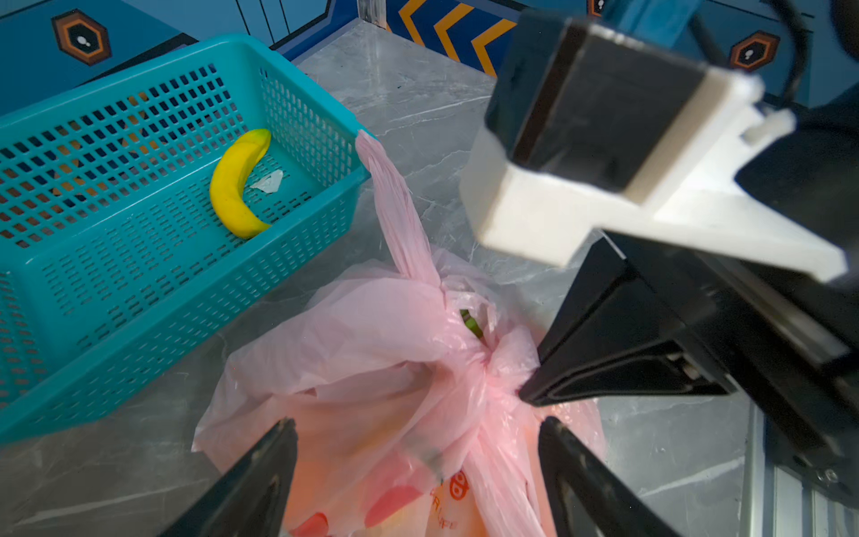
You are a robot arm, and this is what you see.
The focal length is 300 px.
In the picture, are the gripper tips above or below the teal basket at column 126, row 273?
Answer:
below
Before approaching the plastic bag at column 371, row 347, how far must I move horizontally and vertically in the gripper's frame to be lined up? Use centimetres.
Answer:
2.4 left, 2.1 down
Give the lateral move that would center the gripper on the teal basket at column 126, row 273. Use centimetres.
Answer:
29.9 left
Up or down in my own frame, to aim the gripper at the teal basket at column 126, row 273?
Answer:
down
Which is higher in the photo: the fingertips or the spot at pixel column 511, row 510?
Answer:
the fingertips
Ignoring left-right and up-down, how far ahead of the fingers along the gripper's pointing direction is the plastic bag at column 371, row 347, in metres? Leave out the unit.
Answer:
0.062
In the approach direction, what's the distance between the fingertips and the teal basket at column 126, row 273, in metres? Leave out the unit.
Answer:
0.217
